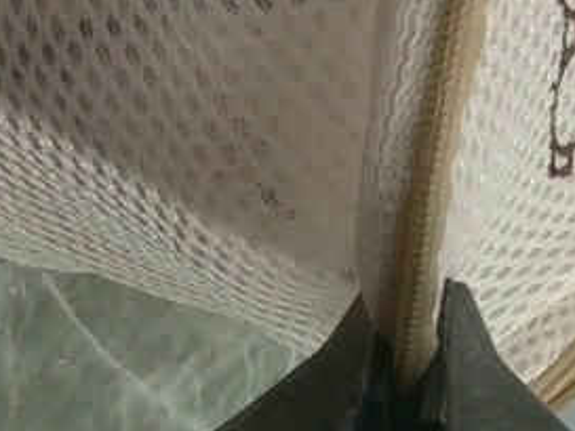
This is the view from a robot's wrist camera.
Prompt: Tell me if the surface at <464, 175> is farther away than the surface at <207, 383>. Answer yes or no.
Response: no

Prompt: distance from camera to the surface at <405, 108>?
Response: 11.0 cm

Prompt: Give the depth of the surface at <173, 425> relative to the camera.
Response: 34.3 cm

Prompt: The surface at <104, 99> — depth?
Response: 15.0 cm

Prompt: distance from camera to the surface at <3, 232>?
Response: 18.9 cm

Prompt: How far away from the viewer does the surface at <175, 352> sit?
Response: 33.0 cm

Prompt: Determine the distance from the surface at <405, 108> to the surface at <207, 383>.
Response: 25.4 cm

